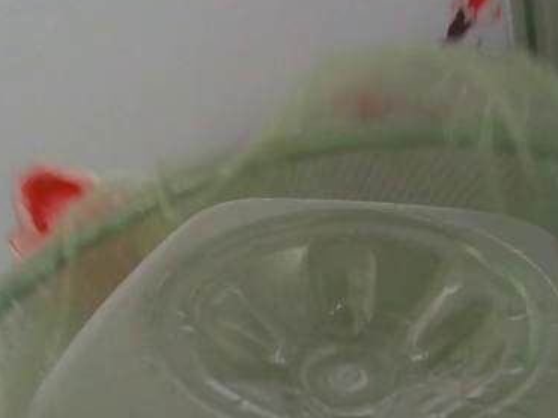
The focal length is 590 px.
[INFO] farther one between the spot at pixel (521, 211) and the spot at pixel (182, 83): the spot at pixel (182, 83)
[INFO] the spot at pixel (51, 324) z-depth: 204 mm
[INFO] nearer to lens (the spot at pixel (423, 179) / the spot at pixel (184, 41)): the spot at pixel (423, 179)
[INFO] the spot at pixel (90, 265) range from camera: 206 mm
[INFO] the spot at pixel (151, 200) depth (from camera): 205 mm
